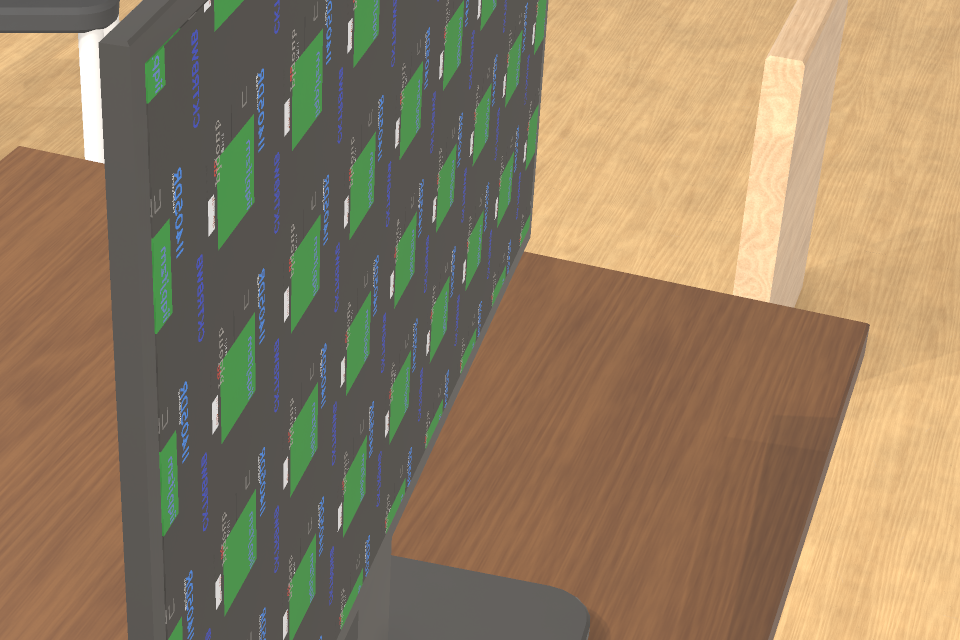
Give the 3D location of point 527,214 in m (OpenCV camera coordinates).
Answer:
(0.026, -0.059, 1.102)

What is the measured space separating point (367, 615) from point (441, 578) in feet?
0.409

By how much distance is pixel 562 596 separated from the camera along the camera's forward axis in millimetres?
1022

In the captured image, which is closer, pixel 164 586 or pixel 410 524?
pixel 164 586

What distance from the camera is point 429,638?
0.988m

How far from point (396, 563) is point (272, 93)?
48.4 cm

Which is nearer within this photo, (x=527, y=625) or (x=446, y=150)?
(x=446, y=150)

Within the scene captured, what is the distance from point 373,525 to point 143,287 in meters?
0.342

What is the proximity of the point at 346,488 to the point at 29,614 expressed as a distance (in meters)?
0.296

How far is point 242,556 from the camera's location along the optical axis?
64.9cm

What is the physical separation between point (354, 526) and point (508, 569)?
26.3 centimetres

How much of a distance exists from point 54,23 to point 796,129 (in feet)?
2.686

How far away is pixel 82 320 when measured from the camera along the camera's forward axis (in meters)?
1.245

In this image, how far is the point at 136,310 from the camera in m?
0.516

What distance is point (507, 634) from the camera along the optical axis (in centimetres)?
99.4

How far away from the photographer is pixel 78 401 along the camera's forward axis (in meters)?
1.168

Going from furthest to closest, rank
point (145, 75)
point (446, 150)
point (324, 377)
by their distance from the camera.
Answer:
point (446, 150) > point (324, 377) > point (145, 75)

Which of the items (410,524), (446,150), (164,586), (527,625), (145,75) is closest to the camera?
(145,75)

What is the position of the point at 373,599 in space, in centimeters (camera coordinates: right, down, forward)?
(-4.9, 12.9, 91.6)

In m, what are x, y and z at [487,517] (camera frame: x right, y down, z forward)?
(0.004, 0.109, 1.093)

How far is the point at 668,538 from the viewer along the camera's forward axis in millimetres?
1085

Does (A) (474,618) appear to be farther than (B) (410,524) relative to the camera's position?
No

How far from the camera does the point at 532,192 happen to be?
3.641 feet
